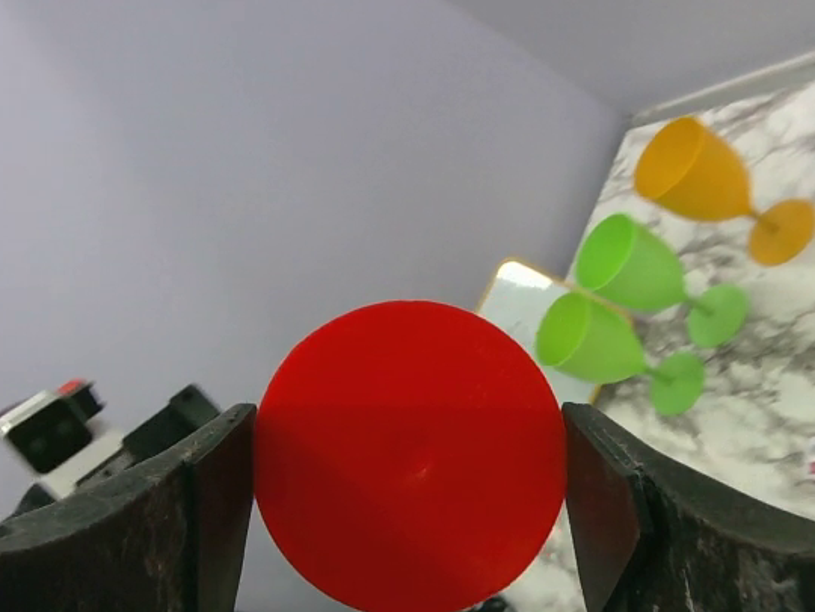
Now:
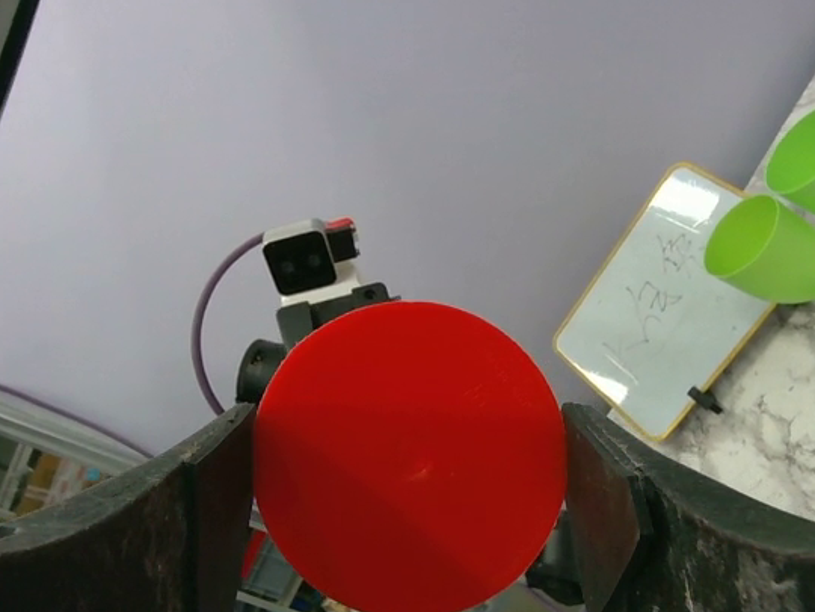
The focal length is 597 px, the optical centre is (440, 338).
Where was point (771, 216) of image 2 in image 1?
[583, 312]
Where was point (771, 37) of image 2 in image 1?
[570, 143]
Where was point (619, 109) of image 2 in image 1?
[450, 210]
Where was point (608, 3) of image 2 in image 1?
[429, 119]
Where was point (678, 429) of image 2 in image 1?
hidden
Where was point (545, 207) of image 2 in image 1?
hidden
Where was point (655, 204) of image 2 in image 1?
[491, 298]
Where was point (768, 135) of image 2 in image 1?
[580, 224]
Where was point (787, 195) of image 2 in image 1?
[594, 292]
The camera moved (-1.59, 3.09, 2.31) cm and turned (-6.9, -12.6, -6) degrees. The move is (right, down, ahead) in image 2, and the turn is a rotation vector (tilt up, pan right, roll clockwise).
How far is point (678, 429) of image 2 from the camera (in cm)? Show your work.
Same point in image 1: hidden, so can't triangulate
Depth by eye: about 73.9 cm
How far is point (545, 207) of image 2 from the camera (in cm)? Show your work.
Same point in image 1: hidden, so can't triangulate
Depth by eye: about 85.1 cm
